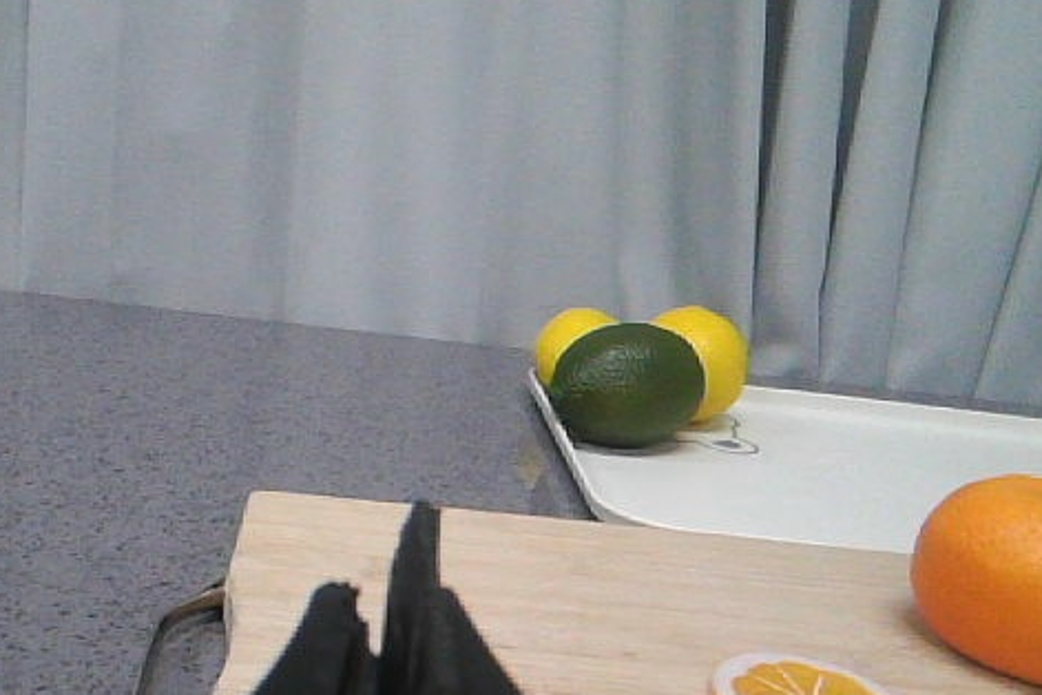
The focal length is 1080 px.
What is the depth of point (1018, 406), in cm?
81.9
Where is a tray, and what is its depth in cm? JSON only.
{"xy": [799, 465], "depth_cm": 58.6}
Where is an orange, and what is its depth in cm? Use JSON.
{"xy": [1005, 565], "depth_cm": 33.5}
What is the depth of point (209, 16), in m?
0.710
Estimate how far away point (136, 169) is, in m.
0.739
